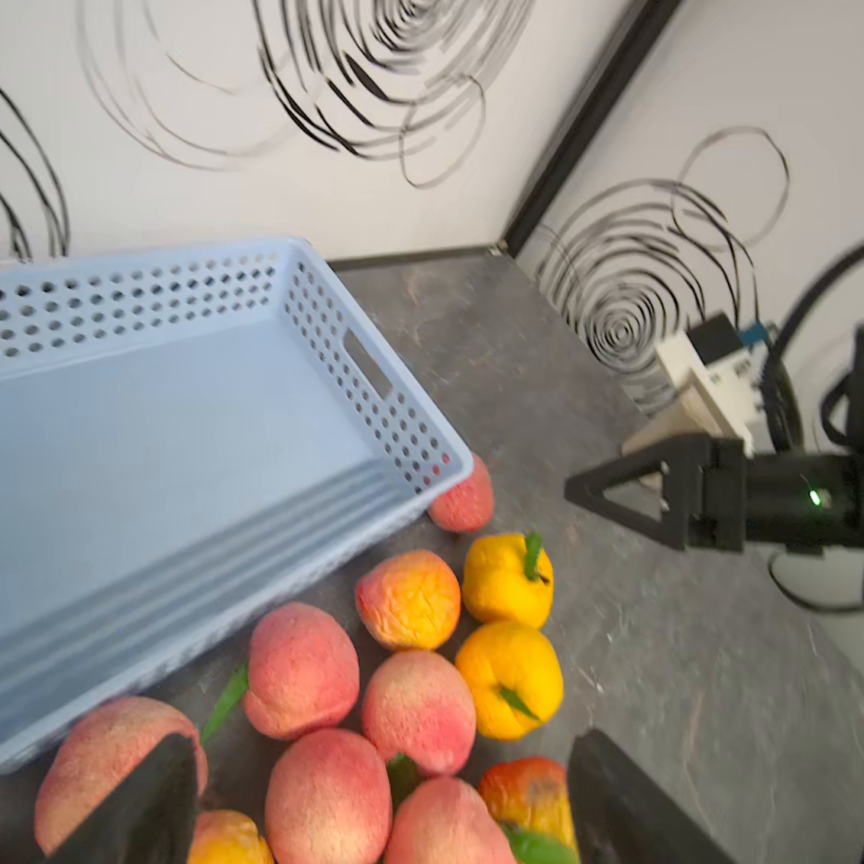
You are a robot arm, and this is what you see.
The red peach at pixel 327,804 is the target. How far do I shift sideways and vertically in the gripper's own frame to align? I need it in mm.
26 mm to the left and 163 mm down
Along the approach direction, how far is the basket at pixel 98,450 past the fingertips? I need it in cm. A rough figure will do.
27 cm
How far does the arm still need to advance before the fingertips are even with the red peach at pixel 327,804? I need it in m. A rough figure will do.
0.09 m
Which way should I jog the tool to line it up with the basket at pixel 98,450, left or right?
Left
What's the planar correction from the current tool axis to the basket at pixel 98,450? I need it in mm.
201 mm to the left and 69 mm down
